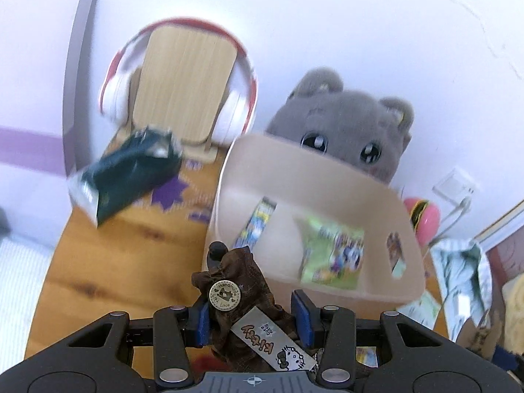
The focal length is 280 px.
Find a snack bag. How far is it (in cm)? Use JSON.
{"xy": [334, 249], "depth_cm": 36.5}
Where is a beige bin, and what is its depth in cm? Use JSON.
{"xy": [306, 182], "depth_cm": 41.6}
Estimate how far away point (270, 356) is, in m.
0.123
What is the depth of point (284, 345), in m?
0.125
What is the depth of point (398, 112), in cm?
40.1
